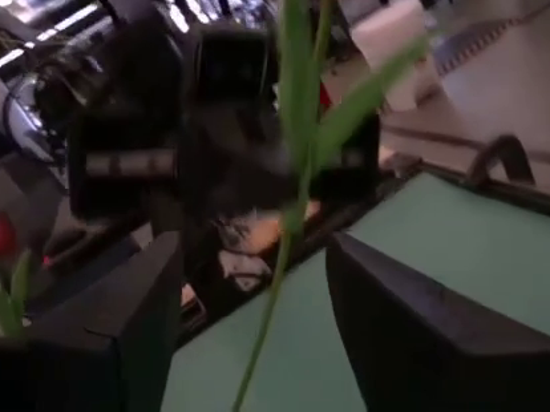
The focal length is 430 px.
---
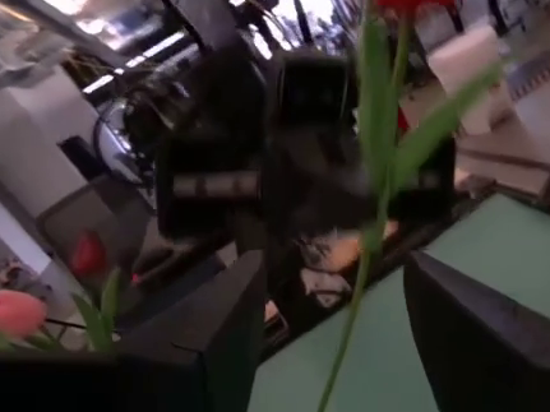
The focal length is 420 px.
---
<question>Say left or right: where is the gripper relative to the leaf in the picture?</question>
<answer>Right</answer>
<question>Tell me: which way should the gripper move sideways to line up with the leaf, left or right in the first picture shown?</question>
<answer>Left</answer>
